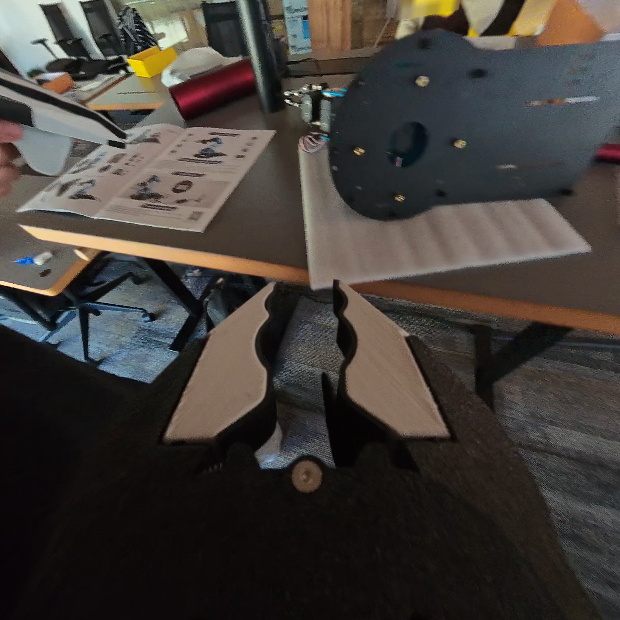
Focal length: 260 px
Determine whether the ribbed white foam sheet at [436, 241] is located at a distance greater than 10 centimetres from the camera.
Yes

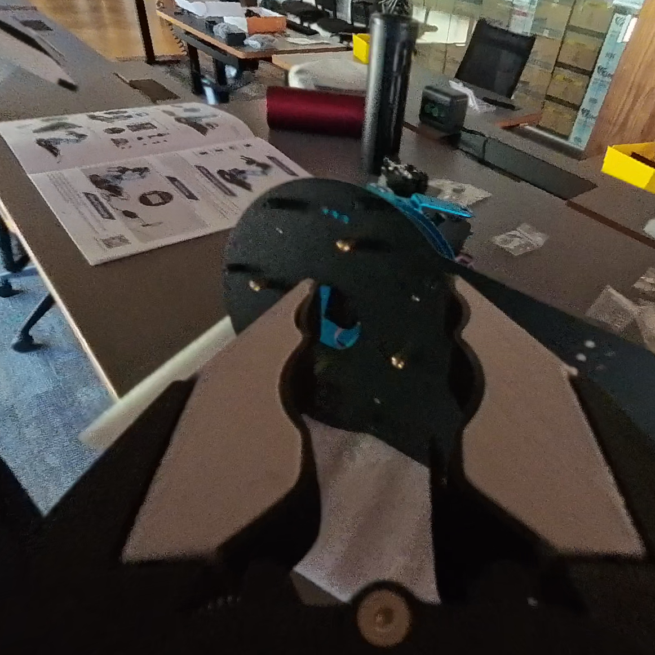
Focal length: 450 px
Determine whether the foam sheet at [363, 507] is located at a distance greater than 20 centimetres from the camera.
Yes

